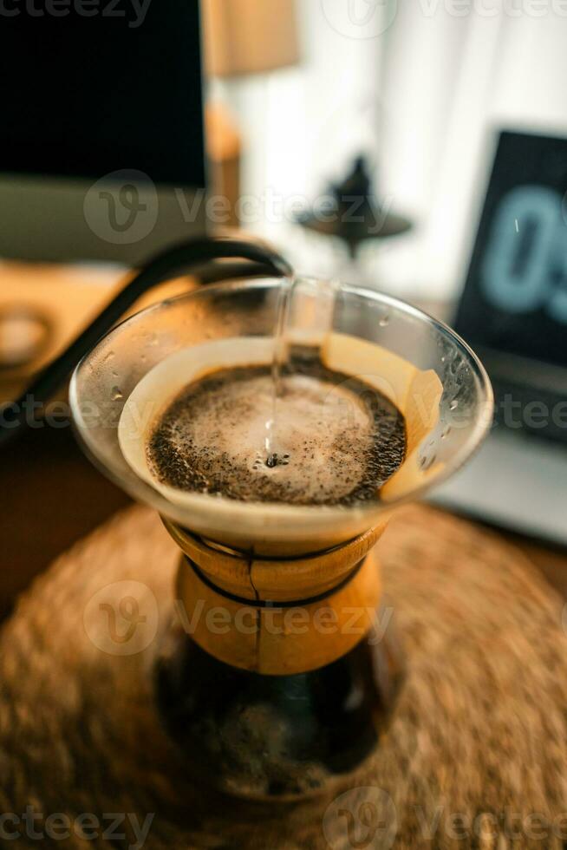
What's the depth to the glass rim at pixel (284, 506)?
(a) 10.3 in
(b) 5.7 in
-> (a)
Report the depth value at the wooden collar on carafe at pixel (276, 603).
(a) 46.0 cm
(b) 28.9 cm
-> (b)
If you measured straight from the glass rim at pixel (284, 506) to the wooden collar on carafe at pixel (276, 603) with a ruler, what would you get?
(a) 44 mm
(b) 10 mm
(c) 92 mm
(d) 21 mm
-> (a)
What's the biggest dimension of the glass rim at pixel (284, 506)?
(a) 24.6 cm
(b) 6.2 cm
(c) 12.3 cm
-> (c)
